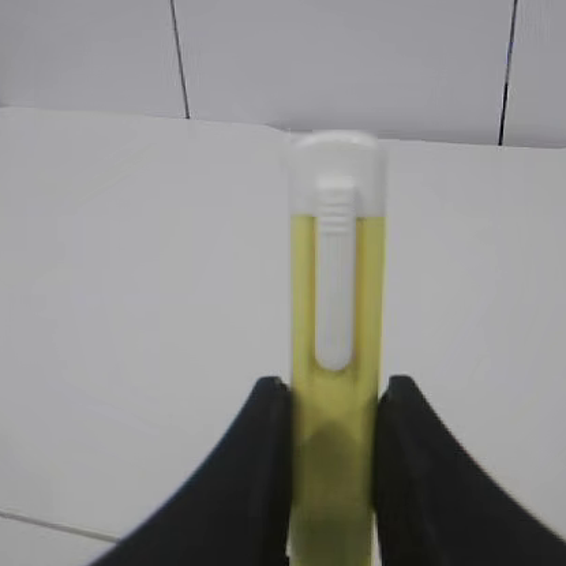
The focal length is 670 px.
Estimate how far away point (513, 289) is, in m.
0.512
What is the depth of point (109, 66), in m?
0.914
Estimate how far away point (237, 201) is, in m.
0.675
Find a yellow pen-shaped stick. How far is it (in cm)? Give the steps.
Location: (336, 167)
Edge pixels: (293, 371), (379, 370)
Span in the image = sqrt((379 - 293)**2 + (371 - 370)**2) = 86 px
True span ~ 1.4 cm
Distance from the camera = focal length * true span / span in the image = 670 * 1.4 / 86 = 10.9 cm
